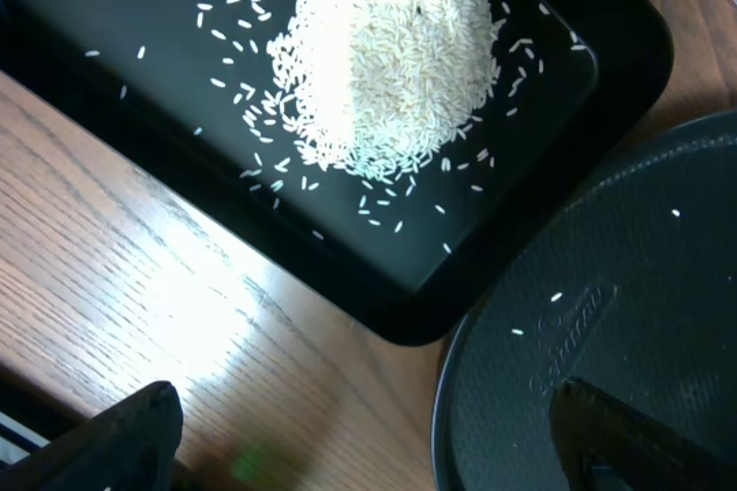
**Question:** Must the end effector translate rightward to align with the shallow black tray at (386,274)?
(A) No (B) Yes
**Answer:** B

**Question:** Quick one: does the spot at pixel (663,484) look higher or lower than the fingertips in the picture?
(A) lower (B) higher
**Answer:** A

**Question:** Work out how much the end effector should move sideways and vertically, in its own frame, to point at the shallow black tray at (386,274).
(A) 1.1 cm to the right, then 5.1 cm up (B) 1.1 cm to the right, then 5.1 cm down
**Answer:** B

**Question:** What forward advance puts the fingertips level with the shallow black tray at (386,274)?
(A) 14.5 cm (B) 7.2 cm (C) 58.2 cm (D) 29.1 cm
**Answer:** A

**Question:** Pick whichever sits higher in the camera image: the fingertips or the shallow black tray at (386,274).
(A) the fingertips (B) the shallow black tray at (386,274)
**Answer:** B

